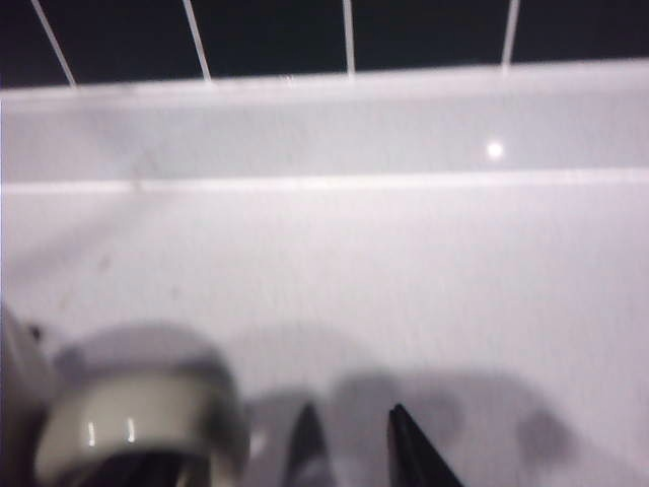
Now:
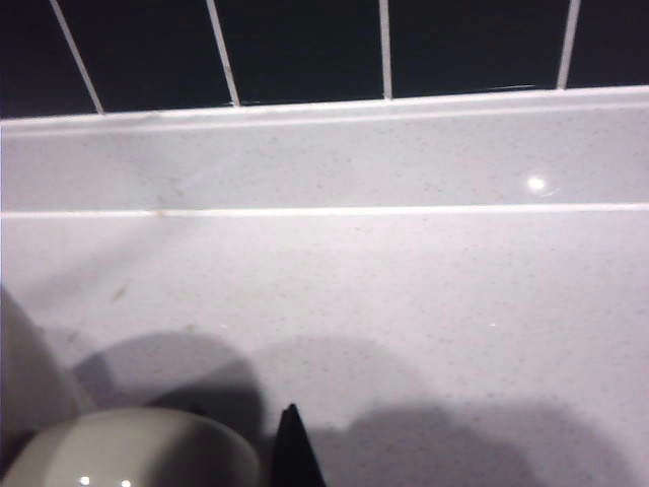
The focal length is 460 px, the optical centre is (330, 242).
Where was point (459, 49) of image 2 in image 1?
[415, 29]
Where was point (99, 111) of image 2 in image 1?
[73, 86]
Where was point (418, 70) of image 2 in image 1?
[378, 49]
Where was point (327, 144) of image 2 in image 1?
[295, 118]
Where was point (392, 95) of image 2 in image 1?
[355, 70]
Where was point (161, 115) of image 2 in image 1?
[135, 89]
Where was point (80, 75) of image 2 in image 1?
[53, 51]
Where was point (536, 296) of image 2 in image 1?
[481, 253]
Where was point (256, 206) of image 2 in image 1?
[229, 177]
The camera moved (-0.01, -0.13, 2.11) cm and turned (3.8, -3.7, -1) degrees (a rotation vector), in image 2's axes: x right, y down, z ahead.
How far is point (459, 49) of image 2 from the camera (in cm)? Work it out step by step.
Same point in image 1: (415, 29)
Lens distortion: small
Corrected for the turn = (415, 29) rotated by (-3.8, 3.7, 1) degrees = (447, 64)
Shift in y = 64 - 49 = 15 px
Pixels from centre = 64 - 242 = -178 px
Depth = (focal length * move down - pixels from centre * move ahead) / shift = (460 * (-0.13) - (-178) * 2.11) / 15 = (-59.8 - (-375.58)) / 15 = 315.78 / 15 = 21.1 cm
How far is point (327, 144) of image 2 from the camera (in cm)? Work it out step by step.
Same point in image 1: (295, 118)
Lens distortion: small
Corrected for the turn = (295, 118) rotated by (-3.8, 3.7, 1) degrees = (327, 150)
Shift in y = 150 - 144 = 6 px, too small to triangulate
Depth by eye: about 22.5 cm
